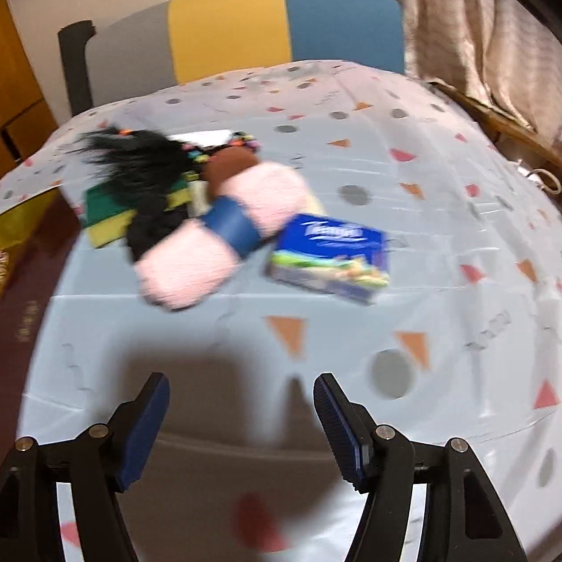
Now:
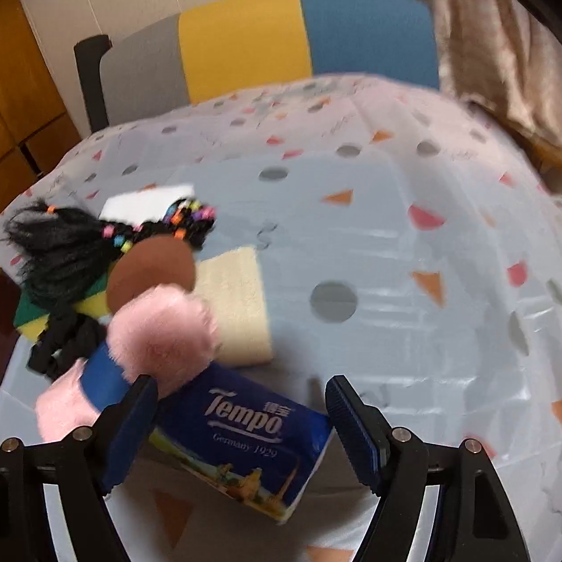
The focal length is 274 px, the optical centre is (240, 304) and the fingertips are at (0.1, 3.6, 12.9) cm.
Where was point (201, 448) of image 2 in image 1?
[314, 251]
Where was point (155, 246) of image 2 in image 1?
[235, 153]
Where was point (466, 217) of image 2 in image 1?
[431, 156]
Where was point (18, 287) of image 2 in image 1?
[73, 207]
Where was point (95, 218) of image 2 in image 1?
[171, 138]
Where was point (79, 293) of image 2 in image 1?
[160, 191]
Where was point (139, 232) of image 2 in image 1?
[209, 150]
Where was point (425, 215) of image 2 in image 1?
[403, 154]
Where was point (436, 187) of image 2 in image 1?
[408, 138]
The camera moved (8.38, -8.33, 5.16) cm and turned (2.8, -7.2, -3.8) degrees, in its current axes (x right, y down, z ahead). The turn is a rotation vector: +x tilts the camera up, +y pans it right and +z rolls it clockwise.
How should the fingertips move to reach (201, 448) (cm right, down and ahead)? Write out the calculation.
In image 1: (314, 251)
Lens distortion: too large to triangulate
Depth by eye ≈ 10.6 cm
Right of the camera ≈ -1.7 cm
Down from the camera ≈ 6.2 cm
From the fingertips = (right, down, depth) - fingertips = (-1.7, 6.2, 10.6) - (0.1, 3.6, 12.9) = (-1.8, 2.6, -2.3) cm
Between the fingers? no
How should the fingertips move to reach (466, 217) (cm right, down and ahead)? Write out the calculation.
In image 1: (431, 156)
Lens distortion: too large to triangulate
Depth by eye ≈ 15.8 cm
Right of the camera ≈ 18.6 cm
Down from the camera ≈ -7.2 cm
From the fingertips = (right, down, depth) - fingertips = (18.6, -7.2, 15.8) - (0.1, 3.6, 12.9) = (18.5, -10.8, 2.9) cm
Between the fingers? no
